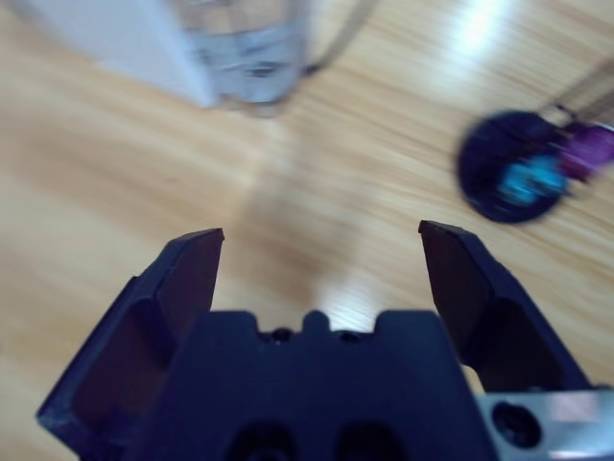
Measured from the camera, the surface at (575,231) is 26.2cm away.
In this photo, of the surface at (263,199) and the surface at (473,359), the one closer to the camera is the surface at (473,359).
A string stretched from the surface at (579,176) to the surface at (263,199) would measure 22.8cm.
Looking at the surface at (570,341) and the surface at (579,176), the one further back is the surface at (570,341).
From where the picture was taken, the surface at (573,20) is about 28.0cm away.
